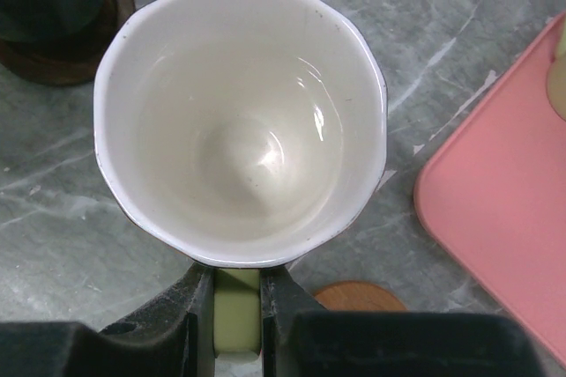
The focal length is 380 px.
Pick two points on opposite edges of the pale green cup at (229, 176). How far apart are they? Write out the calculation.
Actual size ≈ 7.7 cm
Opposite edges: (103, 176), (381, 176)
Size in pixels = 381 - 103 = 278 px
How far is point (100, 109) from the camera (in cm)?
10.4
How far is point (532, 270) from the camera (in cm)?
26.5
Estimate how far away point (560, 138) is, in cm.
27.9
